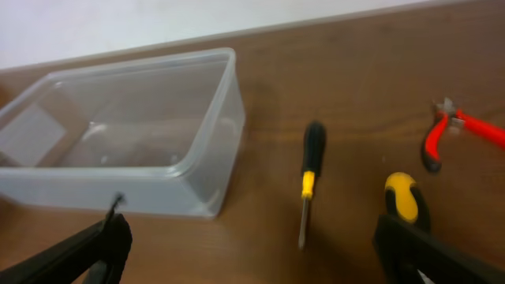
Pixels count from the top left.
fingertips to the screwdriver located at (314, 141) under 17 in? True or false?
True.
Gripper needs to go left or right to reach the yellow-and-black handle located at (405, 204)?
Right.
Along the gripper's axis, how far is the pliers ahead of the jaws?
8.0 in.
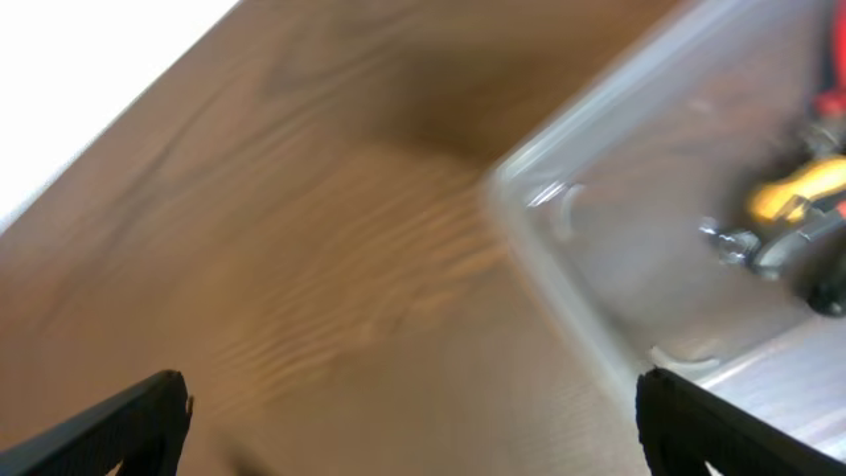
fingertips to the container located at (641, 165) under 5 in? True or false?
False.
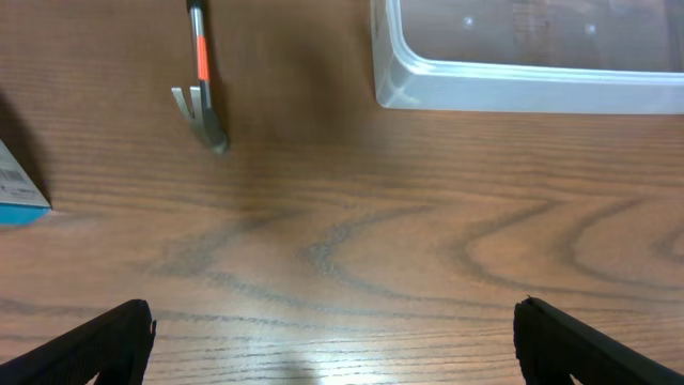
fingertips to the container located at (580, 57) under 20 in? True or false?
True.
